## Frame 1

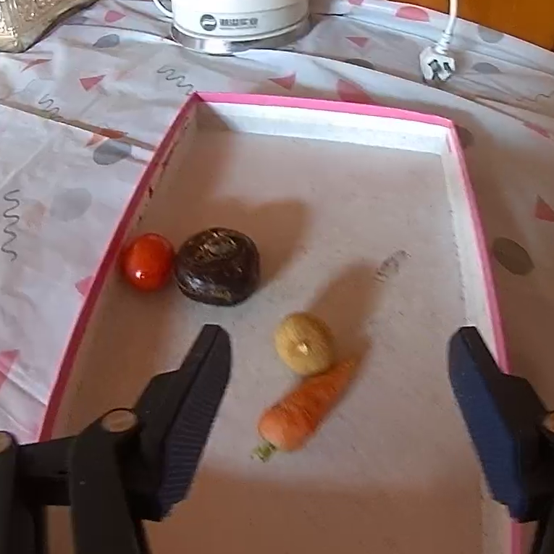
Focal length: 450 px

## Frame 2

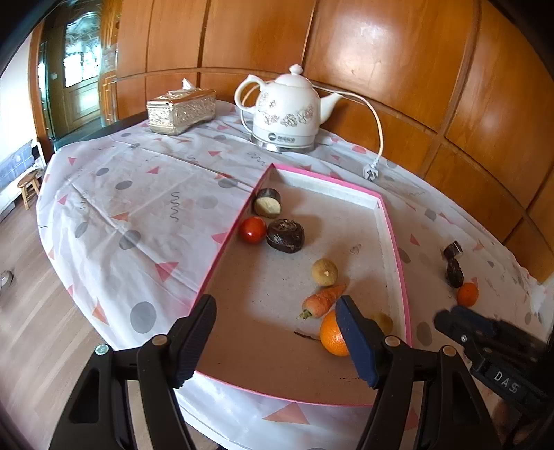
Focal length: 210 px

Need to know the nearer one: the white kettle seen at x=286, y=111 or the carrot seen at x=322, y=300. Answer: the carrot
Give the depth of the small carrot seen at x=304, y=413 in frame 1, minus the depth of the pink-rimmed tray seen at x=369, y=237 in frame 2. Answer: -11.0 centimetres
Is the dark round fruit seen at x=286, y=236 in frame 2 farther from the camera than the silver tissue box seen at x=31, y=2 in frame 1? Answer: no
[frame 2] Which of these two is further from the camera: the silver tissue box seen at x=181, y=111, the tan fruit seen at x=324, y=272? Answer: the silver tissue box
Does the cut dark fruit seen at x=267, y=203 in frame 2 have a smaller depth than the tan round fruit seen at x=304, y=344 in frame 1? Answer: no
